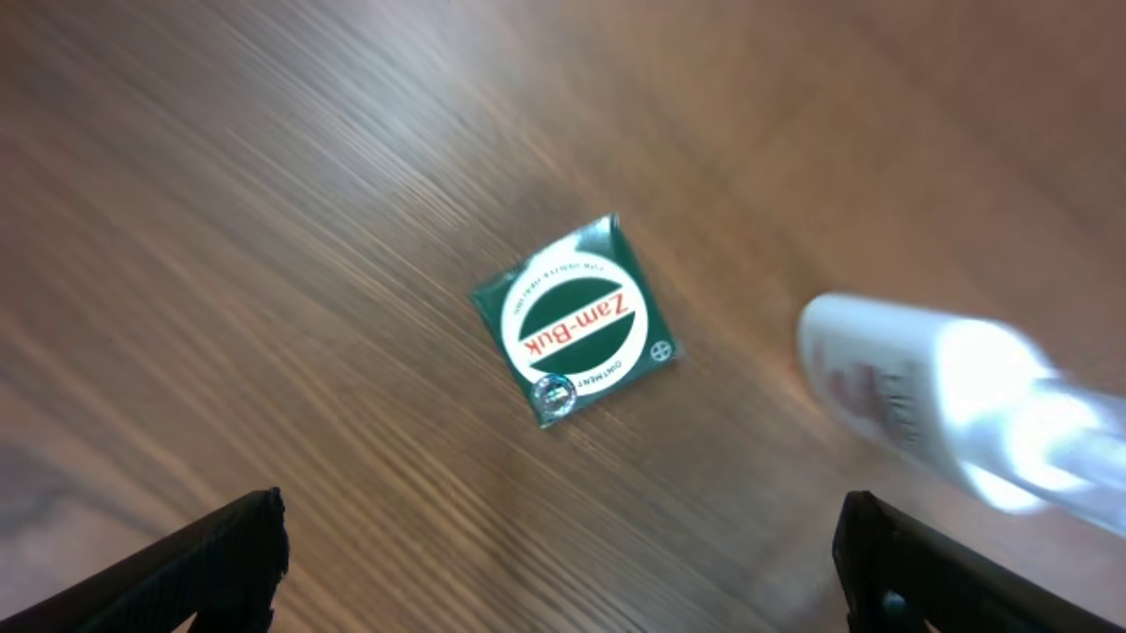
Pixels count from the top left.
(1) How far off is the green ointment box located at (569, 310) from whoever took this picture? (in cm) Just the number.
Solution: 22.2
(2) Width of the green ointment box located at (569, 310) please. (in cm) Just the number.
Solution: 6.2
